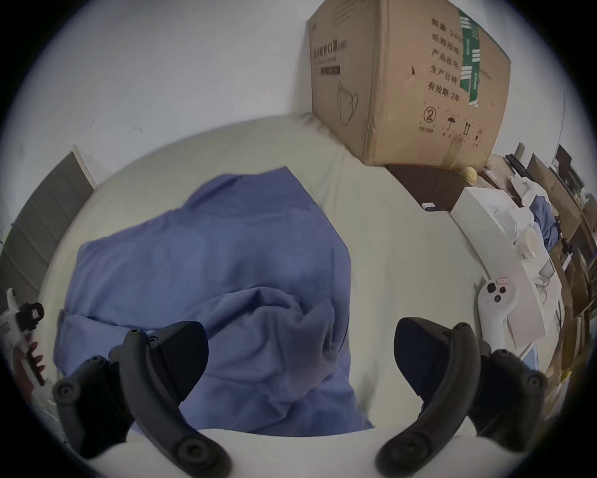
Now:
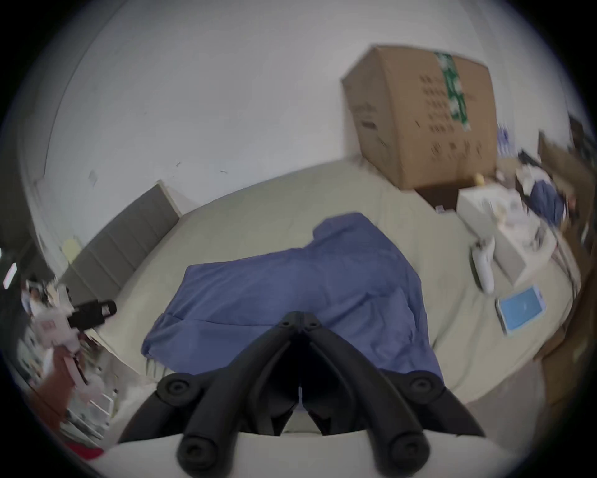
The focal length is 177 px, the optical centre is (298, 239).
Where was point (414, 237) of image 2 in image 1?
[388, 264]
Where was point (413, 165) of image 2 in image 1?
[391, 129]
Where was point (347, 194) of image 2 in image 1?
[275, 159]
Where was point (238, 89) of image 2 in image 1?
[172, 26]
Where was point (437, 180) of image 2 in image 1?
[420, 160]
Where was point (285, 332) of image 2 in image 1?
on the gripper
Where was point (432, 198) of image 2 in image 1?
[413, 185]
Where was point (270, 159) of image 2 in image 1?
[193, 111]
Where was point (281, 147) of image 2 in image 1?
[209, 96]
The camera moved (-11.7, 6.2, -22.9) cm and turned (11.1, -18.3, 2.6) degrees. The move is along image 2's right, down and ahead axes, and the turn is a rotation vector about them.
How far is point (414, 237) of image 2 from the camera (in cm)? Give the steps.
Same point in image 1: (388, 264)
Lens distortion: too large to triangulate
Depth ≈ 37.8 cm
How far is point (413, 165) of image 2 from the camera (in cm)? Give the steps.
Same point in image 1: (391, 129)
Lens distortion: too large to triangulate
Depth ≈ 48.5 cm
